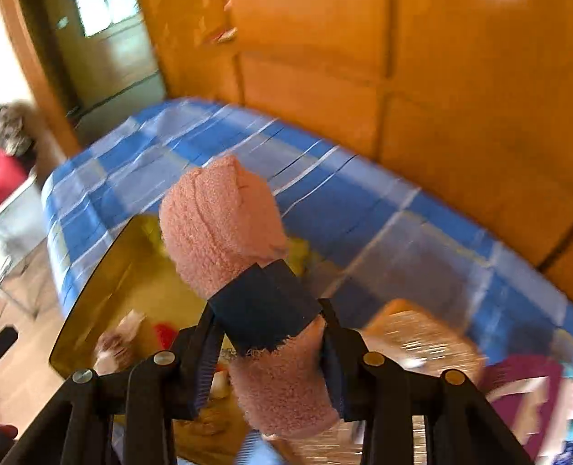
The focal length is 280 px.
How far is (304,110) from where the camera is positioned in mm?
547

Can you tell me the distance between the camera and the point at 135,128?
68.4cm

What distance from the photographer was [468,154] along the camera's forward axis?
1.135ft

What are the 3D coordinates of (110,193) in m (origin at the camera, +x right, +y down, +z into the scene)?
(-0.370, -0.082, 0.503)

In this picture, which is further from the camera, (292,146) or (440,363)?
(292,146)

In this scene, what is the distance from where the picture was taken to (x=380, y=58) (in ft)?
1.156

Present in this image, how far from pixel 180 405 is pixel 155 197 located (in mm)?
488

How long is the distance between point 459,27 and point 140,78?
3.698 metres

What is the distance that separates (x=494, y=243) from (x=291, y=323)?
0.429 m

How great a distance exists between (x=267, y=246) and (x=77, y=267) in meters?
0.458

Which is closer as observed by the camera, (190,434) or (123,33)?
(190,434)

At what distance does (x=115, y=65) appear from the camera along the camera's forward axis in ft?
8.101

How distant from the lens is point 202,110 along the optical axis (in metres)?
0.692

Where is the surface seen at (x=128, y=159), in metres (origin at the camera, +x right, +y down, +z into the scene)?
(-0.377, -0.177, 0.579)

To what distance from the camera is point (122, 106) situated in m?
2.613

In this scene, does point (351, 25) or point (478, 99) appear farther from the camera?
point (351, 25)

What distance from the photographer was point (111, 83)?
2559mm
